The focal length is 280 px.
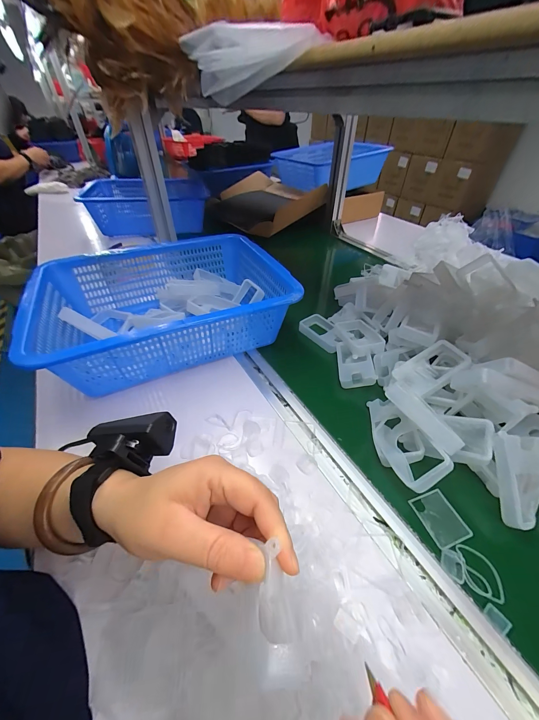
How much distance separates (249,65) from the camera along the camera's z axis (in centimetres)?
37.3

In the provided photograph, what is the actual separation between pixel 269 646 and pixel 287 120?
2.393m

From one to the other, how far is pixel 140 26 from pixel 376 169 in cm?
94.3

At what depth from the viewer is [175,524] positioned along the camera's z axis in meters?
0.153

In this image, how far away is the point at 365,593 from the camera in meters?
0.253

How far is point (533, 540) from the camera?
30.4 cm

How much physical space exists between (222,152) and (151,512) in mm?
1526

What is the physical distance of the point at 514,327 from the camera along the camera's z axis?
0.382 m

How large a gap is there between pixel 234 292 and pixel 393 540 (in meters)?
0.500

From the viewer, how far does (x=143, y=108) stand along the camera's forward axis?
0.480 meters

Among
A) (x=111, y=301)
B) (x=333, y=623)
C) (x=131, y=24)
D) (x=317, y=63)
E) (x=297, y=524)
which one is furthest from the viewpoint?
(x=111, y=301)

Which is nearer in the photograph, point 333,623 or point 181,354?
point 333,623

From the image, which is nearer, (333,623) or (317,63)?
(333,623)

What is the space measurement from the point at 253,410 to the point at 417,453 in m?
0.216

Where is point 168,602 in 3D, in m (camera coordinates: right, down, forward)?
(-0.087, 0.208, 0.239)

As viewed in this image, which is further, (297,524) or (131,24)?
(131,24)

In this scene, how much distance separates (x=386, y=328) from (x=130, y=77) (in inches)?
22.35

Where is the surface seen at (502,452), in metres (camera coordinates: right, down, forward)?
(0.263, 0.104, 0.314)

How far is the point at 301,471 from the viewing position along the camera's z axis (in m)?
0.339

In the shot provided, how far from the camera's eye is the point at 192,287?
0.526 m

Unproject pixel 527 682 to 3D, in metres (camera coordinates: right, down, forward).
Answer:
(0.203, 0.254, 0.219)

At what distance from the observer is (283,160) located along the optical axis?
1121mm

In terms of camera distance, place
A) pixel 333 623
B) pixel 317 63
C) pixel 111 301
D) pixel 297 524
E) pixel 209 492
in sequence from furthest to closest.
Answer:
1. pixel 111 301
2. pixel 317 63
3. pixel 297 524
4. pixel 333 623
5. pixel 209 492
